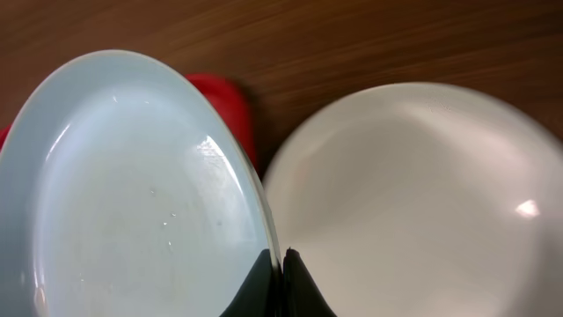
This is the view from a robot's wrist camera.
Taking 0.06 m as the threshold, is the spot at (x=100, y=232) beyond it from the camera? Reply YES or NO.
YES
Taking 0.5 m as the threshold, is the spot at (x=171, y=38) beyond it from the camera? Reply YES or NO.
NO
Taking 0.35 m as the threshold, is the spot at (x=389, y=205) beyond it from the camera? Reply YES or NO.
NO
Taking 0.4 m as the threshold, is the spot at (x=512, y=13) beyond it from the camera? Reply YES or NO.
NO
